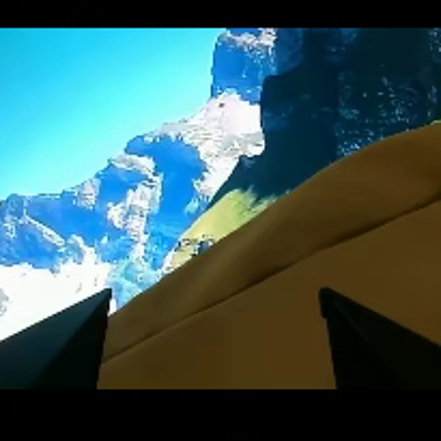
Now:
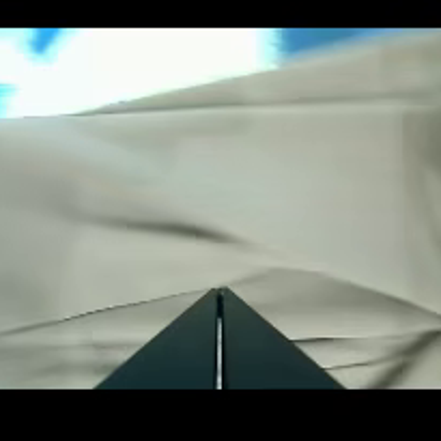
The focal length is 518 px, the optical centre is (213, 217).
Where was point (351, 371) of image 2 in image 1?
out of view
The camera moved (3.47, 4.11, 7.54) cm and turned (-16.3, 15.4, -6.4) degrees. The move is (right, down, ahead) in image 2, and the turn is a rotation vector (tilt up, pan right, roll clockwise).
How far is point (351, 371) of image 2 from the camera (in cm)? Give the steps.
Same point in image 1: out of view, so can't triangulate
Estimated depth ≈ 31.6 cm
